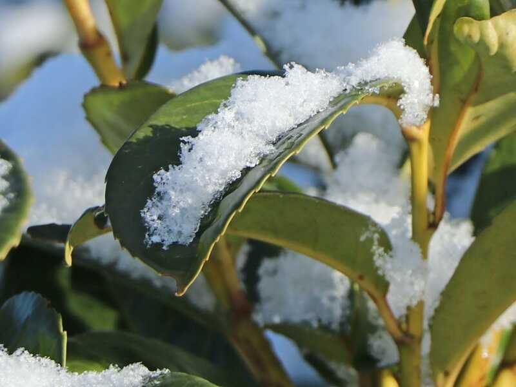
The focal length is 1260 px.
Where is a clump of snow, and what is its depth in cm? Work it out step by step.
Pixel: (265, 128)
Opposite edges: (141, 213), (412, 50)
Apparent size = √((412 - 141)² + (213 - 50)²) = 316 px
Real size ≈ 6.2 cm
Depth = focal length · real size / apparent size = 1260 · 6.2 / 316 = 24.7 cm
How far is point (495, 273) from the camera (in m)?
0.274
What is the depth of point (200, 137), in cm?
24.7
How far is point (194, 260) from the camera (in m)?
0.226
